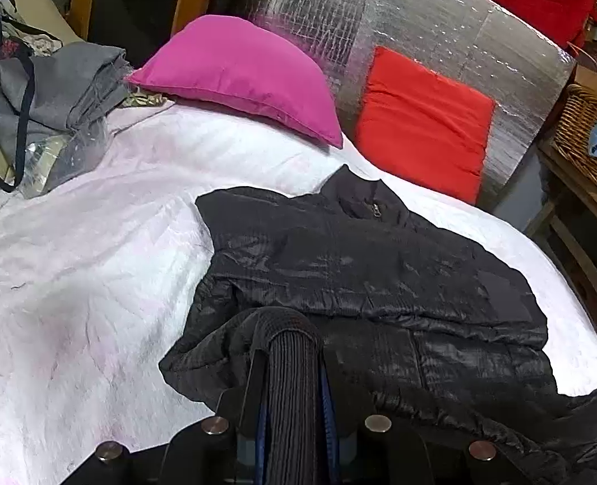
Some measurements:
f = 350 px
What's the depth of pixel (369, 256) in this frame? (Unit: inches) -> 15.9 inches
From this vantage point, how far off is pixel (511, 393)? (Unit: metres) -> 0.334 metres
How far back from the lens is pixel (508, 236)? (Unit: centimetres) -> 76.5 centimetres
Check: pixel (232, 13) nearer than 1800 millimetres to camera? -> yes
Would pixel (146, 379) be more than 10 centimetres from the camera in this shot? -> yes
